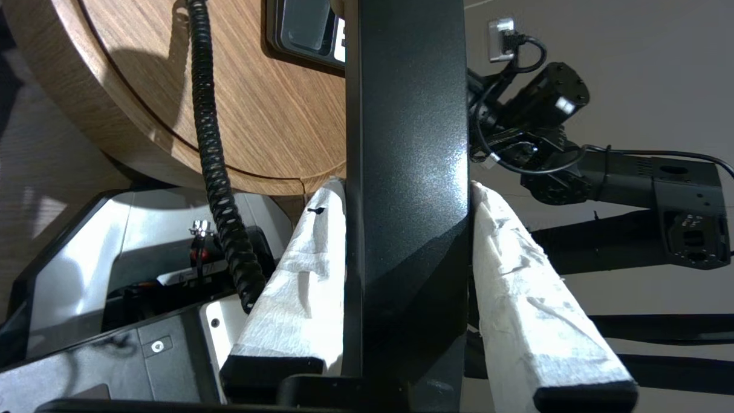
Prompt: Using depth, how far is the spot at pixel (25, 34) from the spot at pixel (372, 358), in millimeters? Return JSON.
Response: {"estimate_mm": 363}

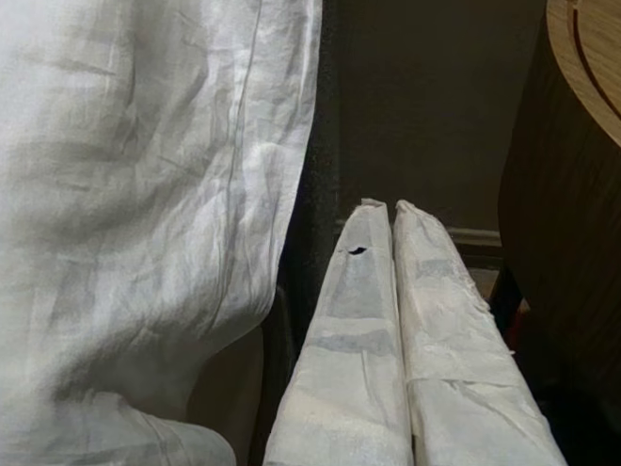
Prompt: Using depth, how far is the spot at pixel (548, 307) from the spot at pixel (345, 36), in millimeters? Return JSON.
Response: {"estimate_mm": 419}

